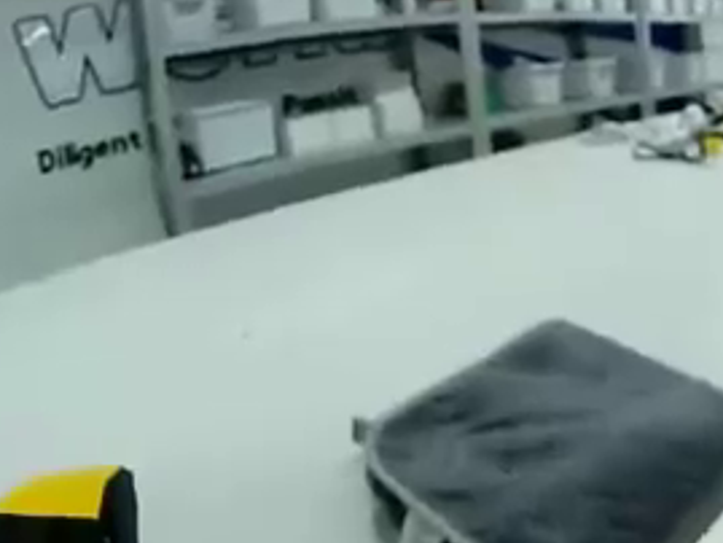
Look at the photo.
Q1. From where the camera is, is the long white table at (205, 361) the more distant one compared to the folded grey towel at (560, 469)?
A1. yes

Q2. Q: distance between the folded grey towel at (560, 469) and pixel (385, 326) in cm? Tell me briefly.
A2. roughly 34.2 centimeters

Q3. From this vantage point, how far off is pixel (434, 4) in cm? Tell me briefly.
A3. Pixel (434, 4) sits about 323.2 centimeters away.

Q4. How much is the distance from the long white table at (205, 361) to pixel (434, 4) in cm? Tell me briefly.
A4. About 322.1 centimeters apart.

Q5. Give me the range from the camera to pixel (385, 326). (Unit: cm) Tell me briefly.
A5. The camera is 59.4 centimeters from pixel (385, 326).

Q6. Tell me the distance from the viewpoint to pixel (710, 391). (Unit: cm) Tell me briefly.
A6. Pixel (710, 391) sits about 29.4 centimeters away.

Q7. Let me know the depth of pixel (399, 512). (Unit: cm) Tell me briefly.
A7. Somewhere near 32.1 centimeters.

